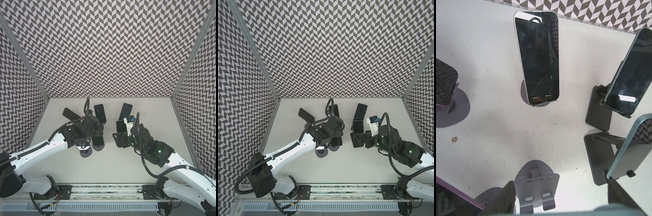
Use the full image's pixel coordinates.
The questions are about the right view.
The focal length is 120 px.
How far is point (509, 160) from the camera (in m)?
0.26
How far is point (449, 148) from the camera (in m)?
0.24
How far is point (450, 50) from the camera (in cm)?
29.7
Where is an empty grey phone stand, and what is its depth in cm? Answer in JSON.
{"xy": [536, 188], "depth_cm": 17.7}
